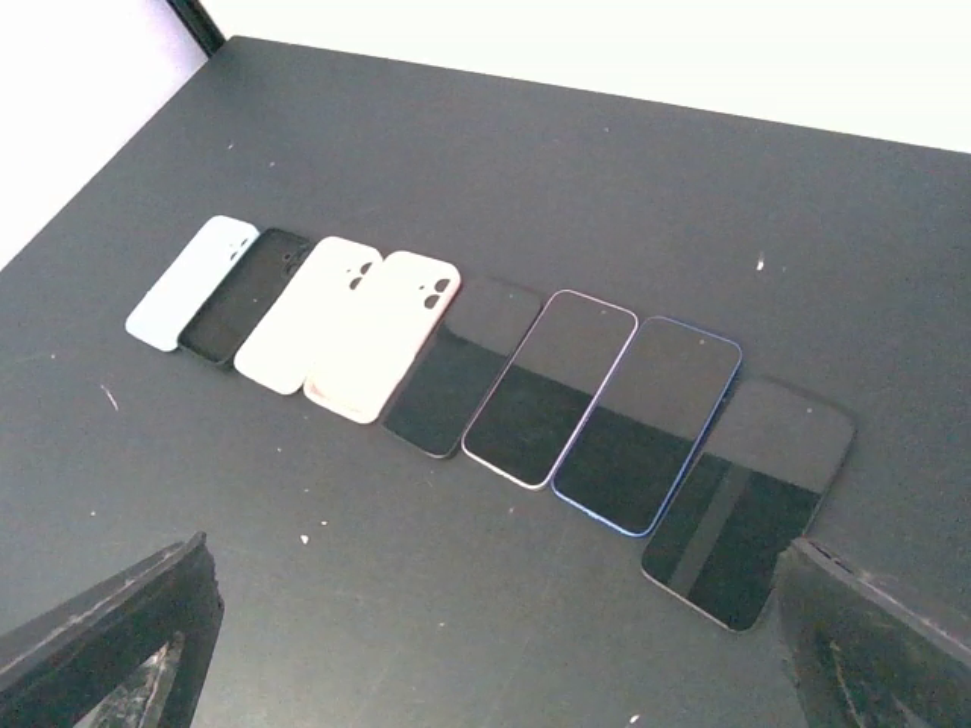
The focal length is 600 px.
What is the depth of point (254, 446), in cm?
48.0
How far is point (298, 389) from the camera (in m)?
0.489
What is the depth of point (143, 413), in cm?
53.5
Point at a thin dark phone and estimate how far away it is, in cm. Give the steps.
Pixel: (622, 470)
Edge pixels: (595, 517), (702, 331)
Span in pixels = √((702 − 595)² + (517 − 331)²) = 215 px
Real span ≈ 14.9 cm
Distance = focal length × real span ÷ span in pixels = 600 × 14.9 ÷ 215 = 41.6 cm
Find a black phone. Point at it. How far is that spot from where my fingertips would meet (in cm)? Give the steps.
Where the fingertips would meet: pixel (496, 572), depth ≈ 9.6 cm
Black phone: pixel (527, 423), depth ≈ 41.5 cm
Forward = object depth − fingertip depth = 41.5 − 9.6 = 31.9 cm
Right of the fingertips ≈ 3.1 cm
Down from the fingertips ≈ 0.7 cm
Total distance = √(forward² + right² + down²) = √(31.9² + 3.1² + 0.7²) = 32.1 cm
